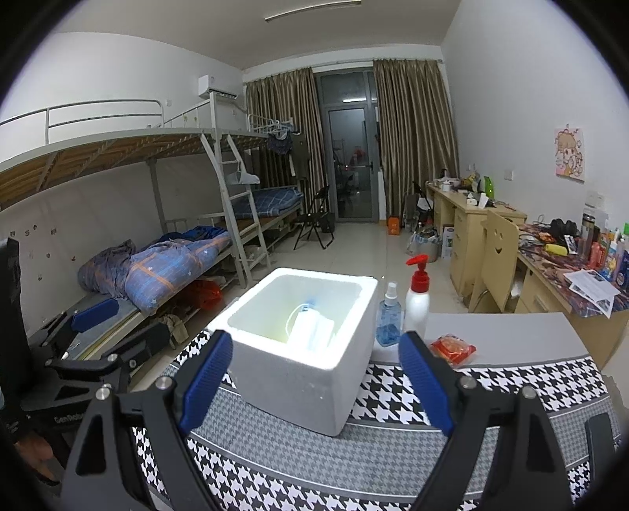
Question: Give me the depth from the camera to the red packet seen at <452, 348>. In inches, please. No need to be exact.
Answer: 13 in.

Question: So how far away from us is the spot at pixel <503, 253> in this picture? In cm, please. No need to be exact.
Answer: 82 cm.

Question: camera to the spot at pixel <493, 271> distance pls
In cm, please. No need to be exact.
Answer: 94 cm.

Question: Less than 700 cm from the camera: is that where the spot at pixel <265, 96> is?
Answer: Yes.

